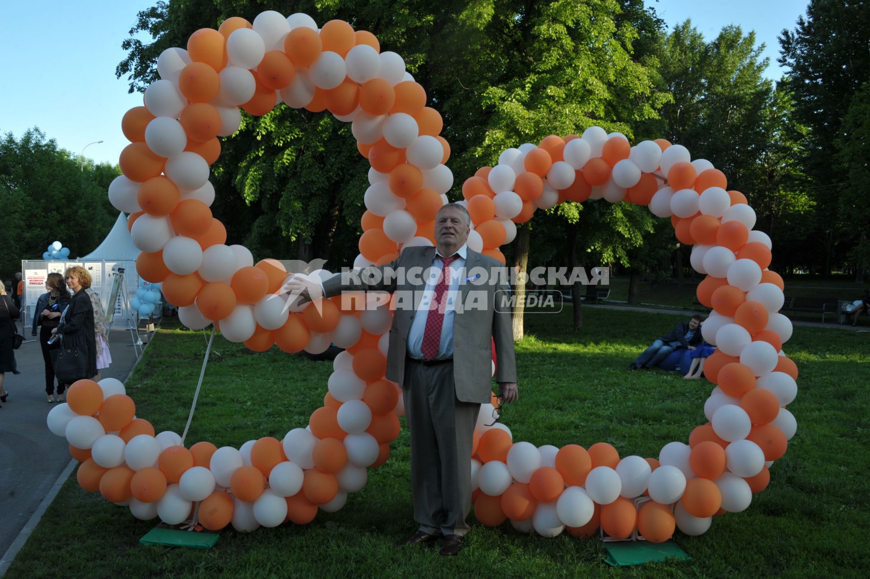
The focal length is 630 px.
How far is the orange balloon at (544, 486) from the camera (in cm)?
416.4
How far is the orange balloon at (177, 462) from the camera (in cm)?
420.3
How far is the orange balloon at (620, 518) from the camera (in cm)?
408.6
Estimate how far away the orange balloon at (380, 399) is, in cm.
434.0
